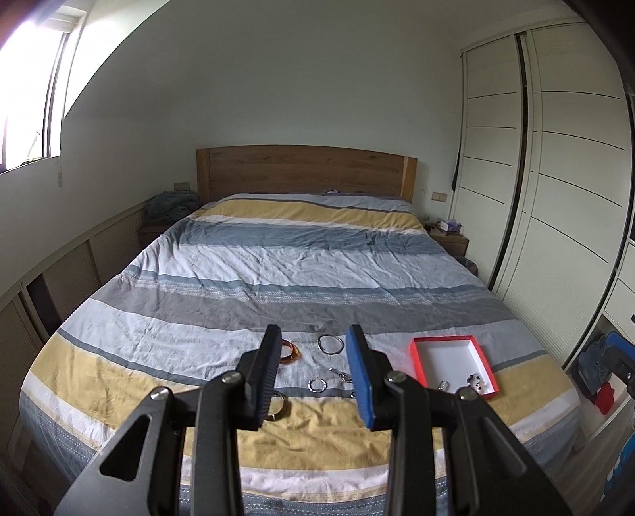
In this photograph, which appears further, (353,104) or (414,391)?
(353,104)

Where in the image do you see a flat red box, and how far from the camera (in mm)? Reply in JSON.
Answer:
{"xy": [452, 367], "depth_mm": 530}

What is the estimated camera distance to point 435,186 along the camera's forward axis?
1.991m

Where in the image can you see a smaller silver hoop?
(317, 385)

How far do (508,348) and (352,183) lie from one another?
1667mm

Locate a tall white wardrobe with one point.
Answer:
(555, 190)

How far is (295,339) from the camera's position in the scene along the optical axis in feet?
2.031

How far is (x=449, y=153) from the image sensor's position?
1842 mm

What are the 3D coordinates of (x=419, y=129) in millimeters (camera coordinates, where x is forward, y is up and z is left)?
(1749, 1213, -922)

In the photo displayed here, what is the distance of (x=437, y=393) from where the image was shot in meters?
0.073

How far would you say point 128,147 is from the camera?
126.8 centimetres

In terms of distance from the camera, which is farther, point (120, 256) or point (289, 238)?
point (120, 256)

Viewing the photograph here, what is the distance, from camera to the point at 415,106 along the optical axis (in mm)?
1651

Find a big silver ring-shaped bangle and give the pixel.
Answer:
[331, 343]

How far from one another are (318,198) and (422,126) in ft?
3.899

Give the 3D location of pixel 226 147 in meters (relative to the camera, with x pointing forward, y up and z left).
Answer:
(1.726, 0.974, 0.721)

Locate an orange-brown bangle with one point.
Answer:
(289, 352)

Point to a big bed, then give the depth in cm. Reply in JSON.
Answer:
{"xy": [278, 270], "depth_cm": 95.5}

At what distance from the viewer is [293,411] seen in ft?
1.416

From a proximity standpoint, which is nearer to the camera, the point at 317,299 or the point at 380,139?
the point at 317,299

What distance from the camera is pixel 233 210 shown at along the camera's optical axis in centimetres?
153.3

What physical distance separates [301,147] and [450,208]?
153.5 centimetres

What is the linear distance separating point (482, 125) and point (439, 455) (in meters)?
2.265
